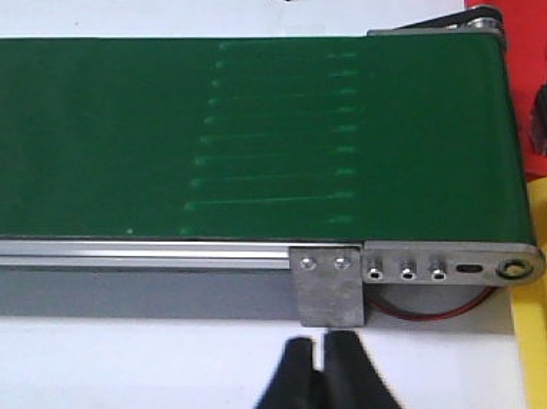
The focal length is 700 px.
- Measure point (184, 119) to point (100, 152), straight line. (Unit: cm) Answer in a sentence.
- They're about 4.6 cm apart.
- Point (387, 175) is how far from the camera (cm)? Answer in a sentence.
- I'd say 33.5 cm.
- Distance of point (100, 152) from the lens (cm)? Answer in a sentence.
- The depth is 37.0 cm.
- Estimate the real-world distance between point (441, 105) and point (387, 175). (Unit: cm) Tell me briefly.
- Around 5.6 cm, point to point.
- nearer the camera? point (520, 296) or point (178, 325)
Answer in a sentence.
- It looks like point (520, 296) is nearer.
